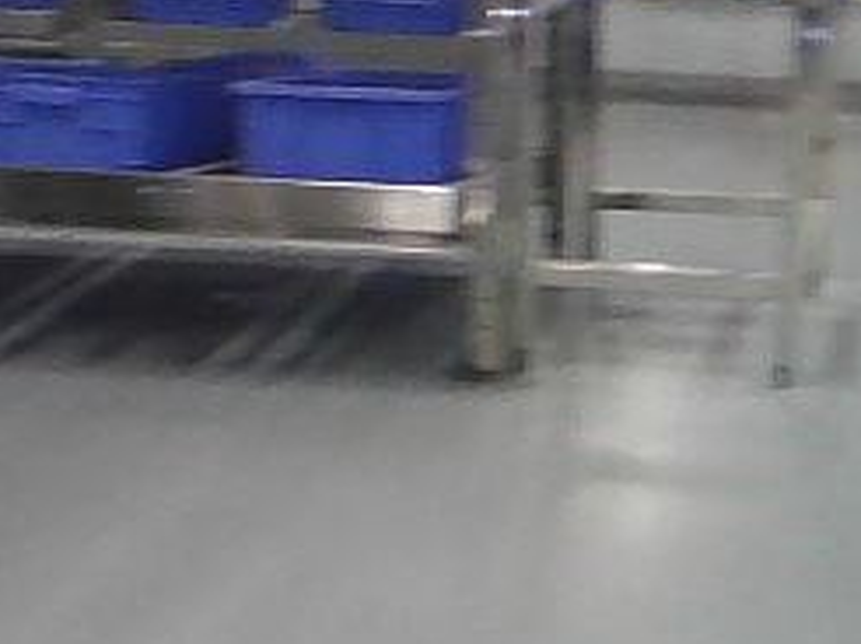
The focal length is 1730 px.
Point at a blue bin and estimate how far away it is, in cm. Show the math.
Location: (362, 127)
Edges: (236, 126), (463, 126)
Apparent size = 463 - 236 = 227 px
Physical size: about 36.9 cm
Distance = focal length * physical size / apparent size = 1730 * 36.9 / 227 = 281.2 cm
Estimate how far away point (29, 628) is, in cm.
216.7
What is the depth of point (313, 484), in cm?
259.3
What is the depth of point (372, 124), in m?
2.789
